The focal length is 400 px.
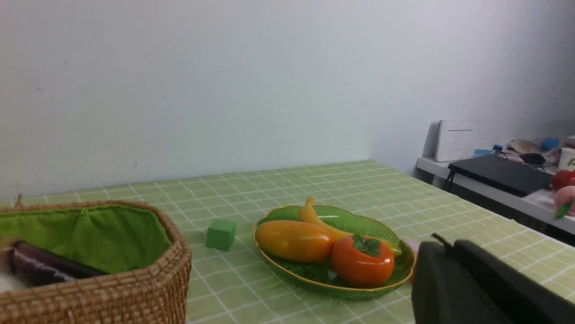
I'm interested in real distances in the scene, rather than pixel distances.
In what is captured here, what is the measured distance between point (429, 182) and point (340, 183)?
0.494 metres

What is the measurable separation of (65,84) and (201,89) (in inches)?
9.29

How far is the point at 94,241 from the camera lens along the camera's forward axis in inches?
17.91

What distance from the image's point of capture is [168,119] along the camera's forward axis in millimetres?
794

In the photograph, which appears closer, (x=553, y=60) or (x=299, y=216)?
(x=299, y=216)

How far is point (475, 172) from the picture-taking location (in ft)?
3.837

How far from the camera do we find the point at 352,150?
111.8 cm

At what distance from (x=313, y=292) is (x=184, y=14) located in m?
0.532

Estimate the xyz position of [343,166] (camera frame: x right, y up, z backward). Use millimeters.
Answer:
(142, 0, -1084)

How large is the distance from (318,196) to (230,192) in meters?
0.186

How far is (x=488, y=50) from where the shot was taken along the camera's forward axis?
4.165ft

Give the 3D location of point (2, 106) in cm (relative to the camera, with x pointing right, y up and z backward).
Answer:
(-44.8, 9.4, -63.3)

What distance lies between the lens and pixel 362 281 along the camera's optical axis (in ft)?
1.746

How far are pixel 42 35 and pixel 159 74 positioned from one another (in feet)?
0.624

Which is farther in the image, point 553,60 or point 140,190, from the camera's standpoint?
point 553,60

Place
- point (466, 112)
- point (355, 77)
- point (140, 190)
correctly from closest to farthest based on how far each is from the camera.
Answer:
1. point (140, 190)
2. point (355, 77)
3. point (466, 112)

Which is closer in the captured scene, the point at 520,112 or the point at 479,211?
the point at 479,211

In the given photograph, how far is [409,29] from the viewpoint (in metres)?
1.051

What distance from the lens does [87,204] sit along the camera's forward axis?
44.3cm

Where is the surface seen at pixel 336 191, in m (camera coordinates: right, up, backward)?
(0.103, -0.055, -0.902)

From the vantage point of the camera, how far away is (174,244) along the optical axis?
37.8 centimetres

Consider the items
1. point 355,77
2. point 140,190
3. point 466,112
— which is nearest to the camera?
point 140,190

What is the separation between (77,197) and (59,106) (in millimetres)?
159
